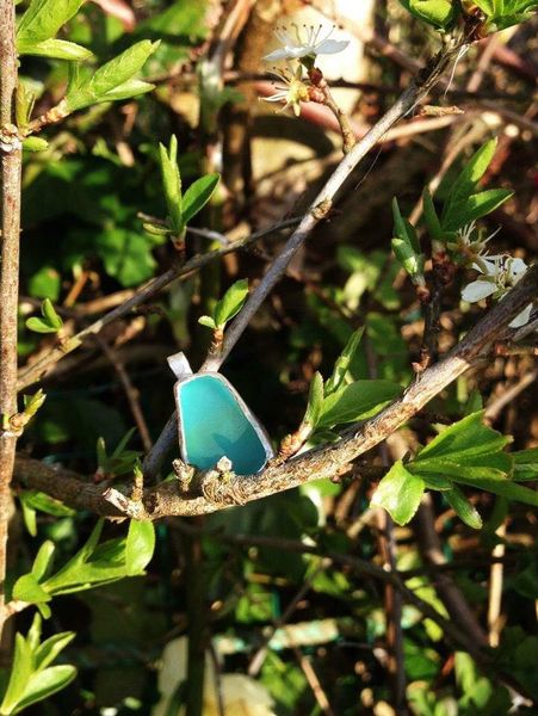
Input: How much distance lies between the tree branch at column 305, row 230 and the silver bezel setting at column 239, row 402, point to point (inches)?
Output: 1.8
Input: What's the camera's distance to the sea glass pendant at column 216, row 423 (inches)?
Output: 11.2
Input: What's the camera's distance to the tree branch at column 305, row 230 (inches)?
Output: 12.1
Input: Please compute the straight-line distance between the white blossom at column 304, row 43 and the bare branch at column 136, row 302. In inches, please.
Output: 2.7
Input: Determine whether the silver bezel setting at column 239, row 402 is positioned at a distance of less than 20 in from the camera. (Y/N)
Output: Y.
